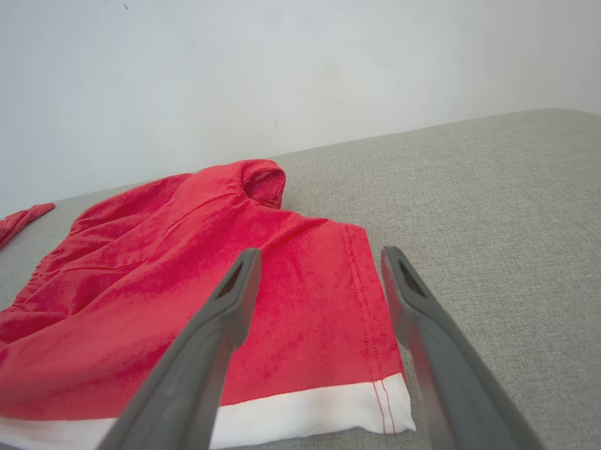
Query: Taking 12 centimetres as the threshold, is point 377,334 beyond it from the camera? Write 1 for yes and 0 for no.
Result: 1
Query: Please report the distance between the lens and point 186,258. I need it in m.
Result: 0.243 metres.
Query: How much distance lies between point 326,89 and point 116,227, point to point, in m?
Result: 0.435 metres.
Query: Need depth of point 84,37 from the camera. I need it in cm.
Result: 59.6 centimetres.
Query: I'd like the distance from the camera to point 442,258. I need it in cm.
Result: 21.6 centimetres.
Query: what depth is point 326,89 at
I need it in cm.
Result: 58.2 centimetres.
